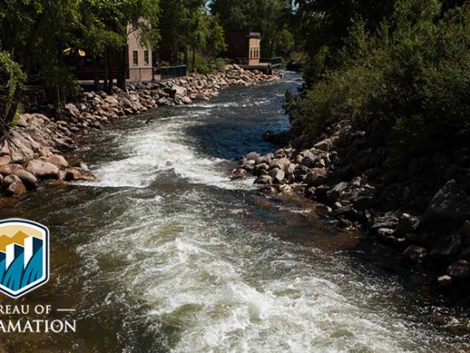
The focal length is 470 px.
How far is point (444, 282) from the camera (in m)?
8.031
